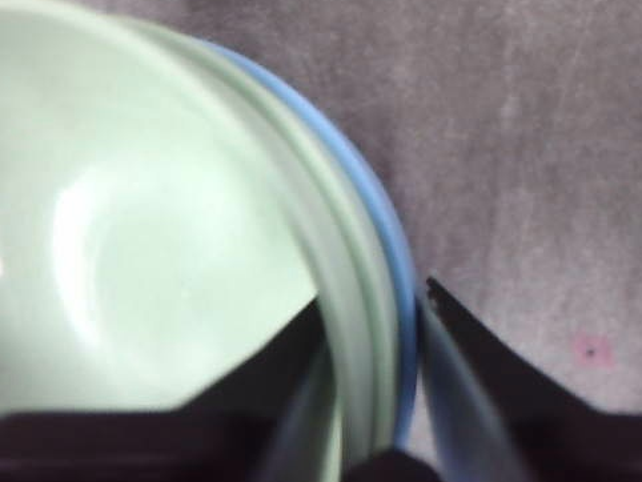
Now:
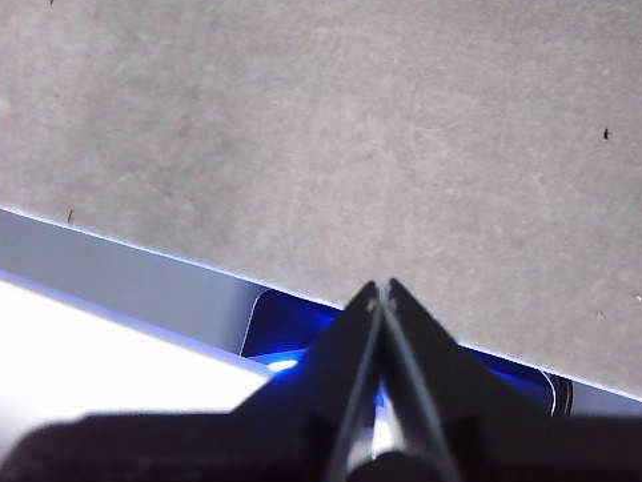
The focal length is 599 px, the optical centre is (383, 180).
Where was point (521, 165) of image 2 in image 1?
out of view
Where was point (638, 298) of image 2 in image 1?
out of view
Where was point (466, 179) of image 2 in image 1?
out of view
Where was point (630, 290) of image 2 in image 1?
out of view
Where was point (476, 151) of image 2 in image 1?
out of view
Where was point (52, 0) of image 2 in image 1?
out of view
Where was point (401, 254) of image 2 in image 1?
out of view
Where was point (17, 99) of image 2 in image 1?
out of view
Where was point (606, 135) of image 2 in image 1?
out of view
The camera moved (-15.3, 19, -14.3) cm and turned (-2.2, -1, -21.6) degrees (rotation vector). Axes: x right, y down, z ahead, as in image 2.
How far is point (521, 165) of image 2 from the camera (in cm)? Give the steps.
Match in image 1: out of view, so can't triangulate
Estimated depth: about 33.2 cm
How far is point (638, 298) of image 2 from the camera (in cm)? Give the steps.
Match in image 1: out of view, so can't triangulate
Estimated depth: about 30.9 cm
